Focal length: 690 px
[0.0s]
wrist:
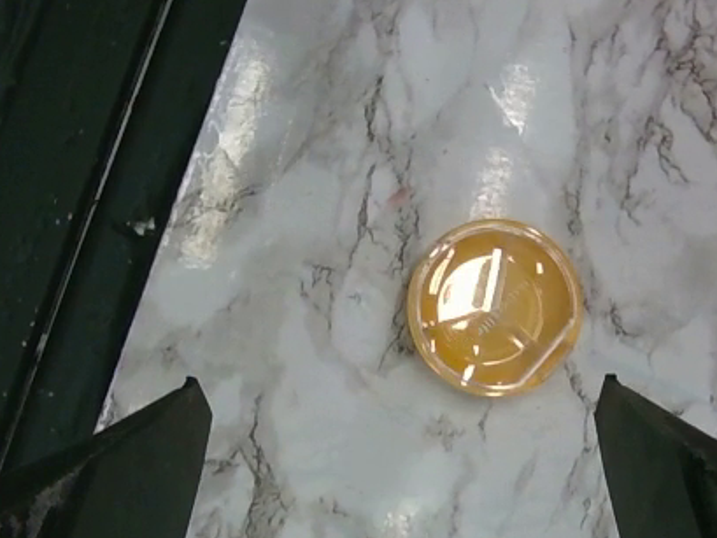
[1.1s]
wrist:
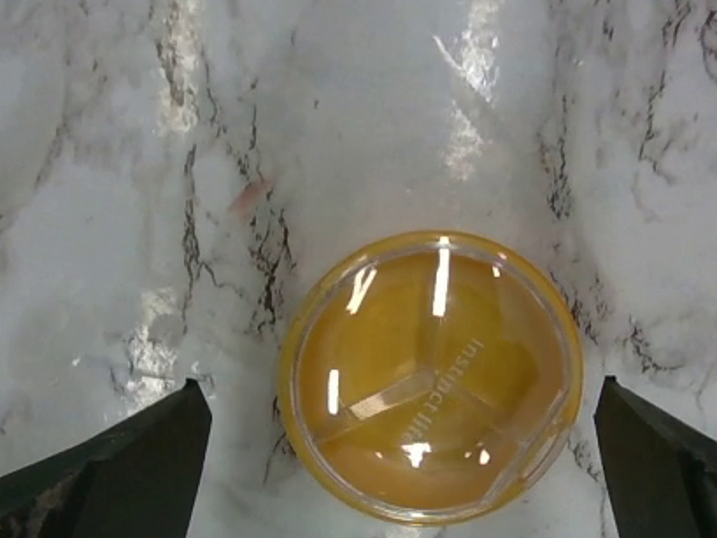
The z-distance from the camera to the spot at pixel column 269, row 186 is 18.0cm.
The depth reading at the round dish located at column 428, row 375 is 17.5cm.
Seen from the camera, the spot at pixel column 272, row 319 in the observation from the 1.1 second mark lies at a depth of 18.3cm.
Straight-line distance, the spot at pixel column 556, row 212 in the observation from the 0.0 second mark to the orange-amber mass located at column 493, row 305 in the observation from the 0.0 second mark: 5.6cm.
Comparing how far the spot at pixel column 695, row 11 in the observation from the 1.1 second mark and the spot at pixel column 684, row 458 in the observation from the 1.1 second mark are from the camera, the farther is the spot at pixel column 695, row 11 in the observation from the 1.1 second mark.
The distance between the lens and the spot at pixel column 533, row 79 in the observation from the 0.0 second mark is 31.8cm.
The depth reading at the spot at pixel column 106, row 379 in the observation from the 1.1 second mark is 18.5cm.
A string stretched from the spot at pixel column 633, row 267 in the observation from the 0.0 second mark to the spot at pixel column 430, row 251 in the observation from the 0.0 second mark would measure 9.8cm.
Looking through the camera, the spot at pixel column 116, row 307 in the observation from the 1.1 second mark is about 18.3cm away.
